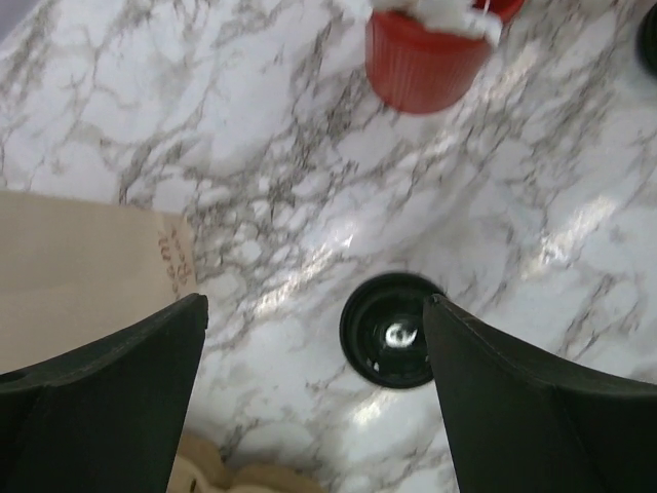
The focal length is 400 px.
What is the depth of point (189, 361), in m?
0.13
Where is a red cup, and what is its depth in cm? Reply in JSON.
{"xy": [421, 71], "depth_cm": 28.9}
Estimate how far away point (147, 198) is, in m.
0.42
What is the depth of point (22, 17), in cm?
42.5
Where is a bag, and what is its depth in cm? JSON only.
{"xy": [87, 267], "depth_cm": 26.5}
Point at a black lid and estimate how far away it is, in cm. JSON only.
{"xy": [382, 333], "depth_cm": 29.0}
